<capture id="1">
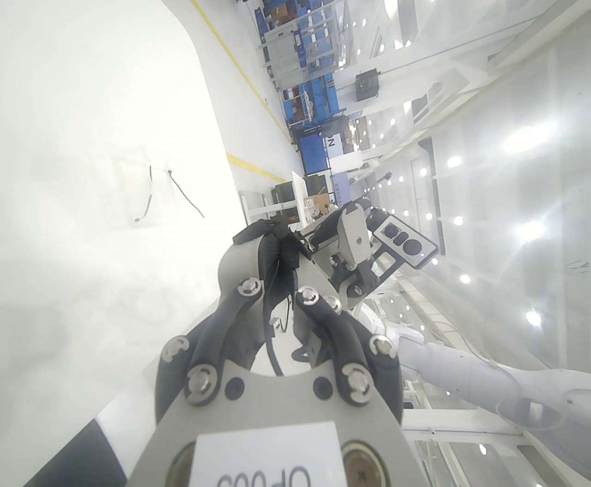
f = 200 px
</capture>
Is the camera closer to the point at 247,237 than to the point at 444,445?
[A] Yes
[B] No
[A]
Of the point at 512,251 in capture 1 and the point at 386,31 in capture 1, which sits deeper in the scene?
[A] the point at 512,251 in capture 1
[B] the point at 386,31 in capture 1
[B]
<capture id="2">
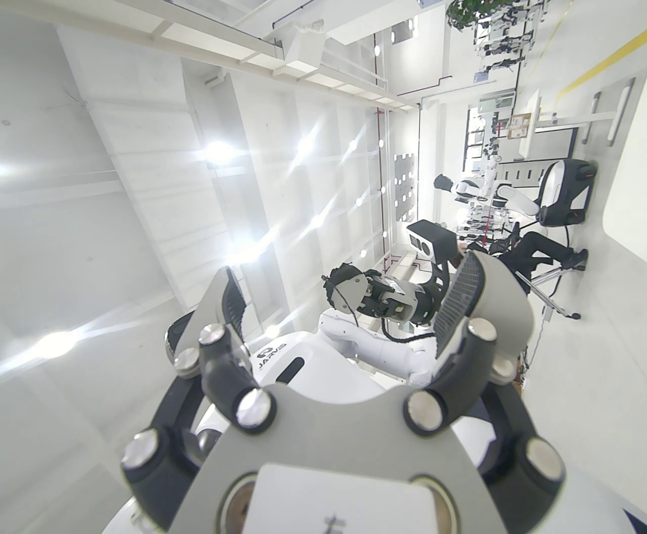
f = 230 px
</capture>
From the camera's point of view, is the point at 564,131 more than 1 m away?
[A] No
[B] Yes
[B]
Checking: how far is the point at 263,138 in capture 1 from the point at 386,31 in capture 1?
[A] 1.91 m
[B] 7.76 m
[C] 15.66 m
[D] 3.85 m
[D]
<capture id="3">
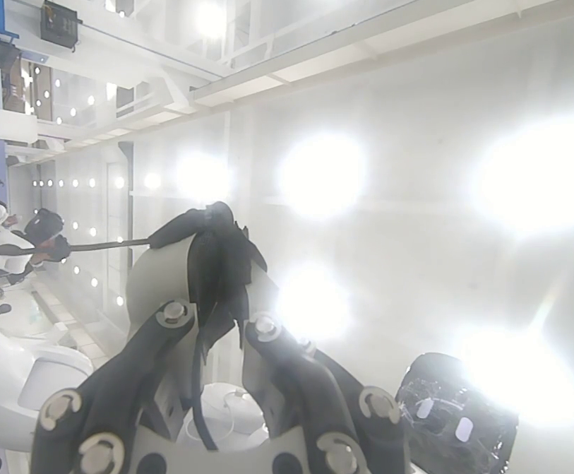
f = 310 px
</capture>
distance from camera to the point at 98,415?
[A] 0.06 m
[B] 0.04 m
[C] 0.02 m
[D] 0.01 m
[A]
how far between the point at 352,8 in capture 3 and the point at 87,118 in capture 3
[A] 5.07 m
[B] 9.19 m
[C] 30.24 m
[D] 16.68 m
[A]
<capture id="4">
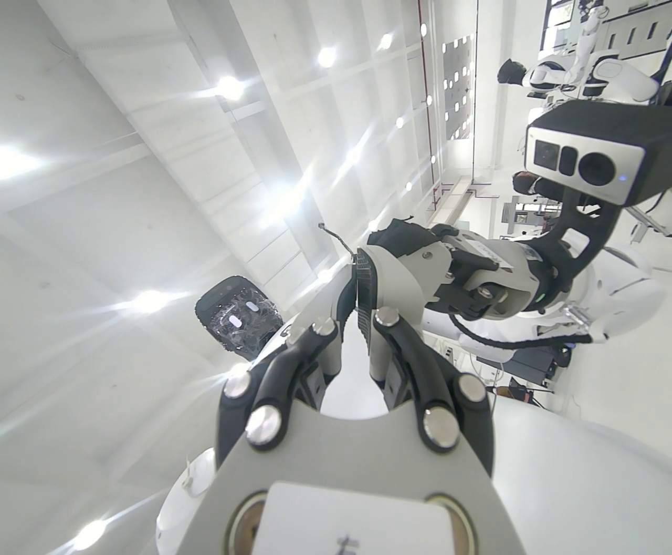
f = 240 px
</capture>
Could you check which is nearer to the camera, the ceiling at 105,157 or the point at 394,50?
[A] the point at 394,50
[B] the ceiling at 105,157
[B]
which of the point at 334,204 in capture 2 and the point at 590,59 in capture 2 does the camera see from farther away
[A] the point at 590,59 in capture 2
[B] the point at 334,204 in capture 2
[B]
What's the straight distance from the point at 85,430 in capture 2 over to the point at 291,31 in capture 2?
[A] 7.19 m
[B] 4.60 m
[A]
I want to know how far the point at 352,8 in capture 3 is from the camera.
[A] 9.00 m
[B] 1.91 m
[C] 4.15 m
[C]
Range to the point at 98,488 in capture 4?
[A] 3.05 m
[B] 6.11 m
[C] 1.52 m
[A]
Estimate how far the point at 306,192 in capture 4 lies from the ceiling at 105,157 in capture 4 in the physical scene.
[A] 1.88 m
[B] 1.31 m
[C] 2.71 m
[C]
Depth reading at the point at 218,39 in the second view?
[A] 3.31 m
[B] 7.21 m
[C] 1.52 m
[A]
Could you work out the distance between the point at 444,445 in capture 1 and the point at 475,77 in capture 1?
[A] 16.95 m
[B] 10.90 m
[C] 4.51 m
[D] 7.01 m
[D]
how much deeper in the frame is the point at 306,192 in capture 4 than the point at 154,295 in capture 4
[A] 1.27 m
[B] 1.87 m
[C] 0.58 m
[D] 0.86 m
[A]
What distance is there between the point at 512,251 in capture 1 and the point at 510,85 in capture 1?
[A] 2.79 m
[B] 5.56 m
[A]
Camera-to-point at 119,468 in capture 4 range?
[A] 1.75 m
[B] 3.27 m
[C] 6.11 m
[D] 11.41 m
[B]
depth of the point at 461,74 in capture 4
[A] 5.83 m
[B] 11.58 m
[A]
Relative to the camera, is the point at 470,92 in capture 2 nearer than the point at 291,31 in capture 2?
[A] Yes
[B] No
[B]
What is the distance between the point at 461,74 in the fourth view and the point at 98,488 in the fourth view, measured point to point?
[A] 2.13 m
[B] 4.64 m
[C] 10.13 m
[C]
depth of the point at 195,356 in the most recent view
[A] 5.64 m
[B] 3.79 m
[B]
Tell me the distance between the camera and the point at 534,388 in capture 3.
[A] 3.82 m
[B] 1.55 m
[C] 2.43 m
[A]
